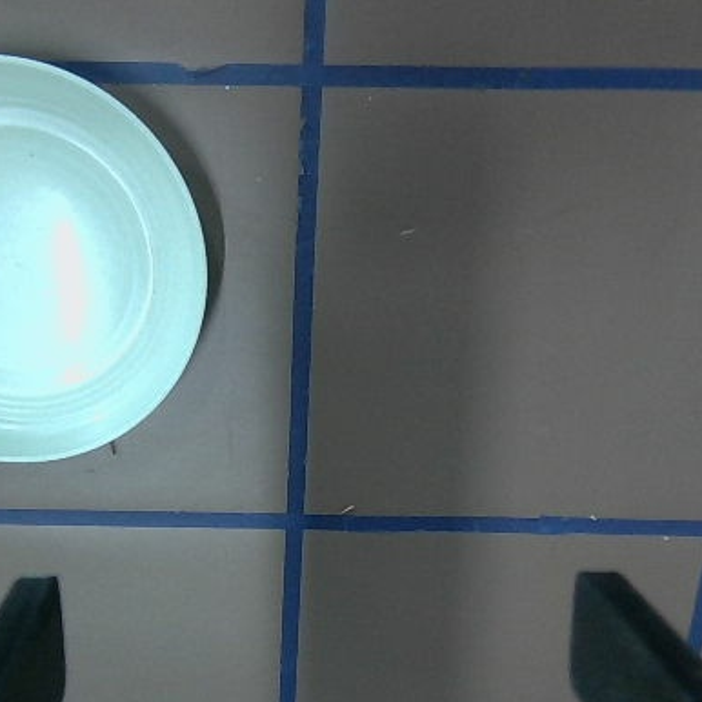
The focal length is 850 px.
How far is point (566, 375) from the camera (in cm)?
44.7
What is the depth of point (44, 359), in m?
0.44
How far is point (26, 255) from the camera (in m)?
0.42
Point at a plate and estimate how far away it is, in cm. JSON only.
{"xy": [6, 257], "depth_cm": 42.6}
